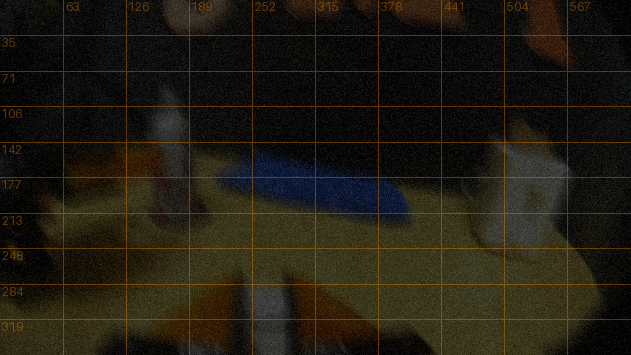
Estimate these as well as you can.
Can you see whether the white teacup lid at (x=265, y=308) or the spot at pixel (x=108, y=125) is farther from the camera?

The spot at pixel (x=108, y=125).

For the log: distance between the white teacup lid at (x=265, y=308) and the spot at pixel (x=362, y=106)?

Approximately 17.7 in.

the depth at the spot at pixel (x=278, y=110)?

Approximately 21.0 in.

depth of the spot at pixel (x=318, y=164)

Approximately 22.0 in.

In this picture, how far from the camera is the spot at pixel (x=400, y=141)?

Approximately 19.1 in.

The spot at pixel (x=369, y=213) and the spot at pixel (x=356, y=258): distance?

Approximately 4.4 in.

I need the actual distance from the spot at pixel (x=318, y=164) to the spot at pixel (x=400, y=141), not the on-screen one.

Approximately 7.2 in.

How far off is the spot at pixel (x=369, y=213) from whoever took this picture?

Approximately 15.1 in.

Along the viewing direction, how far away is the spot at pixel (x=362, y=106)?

Approximately 18.9 in.

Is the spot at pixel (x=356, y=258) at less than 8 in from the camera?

No.

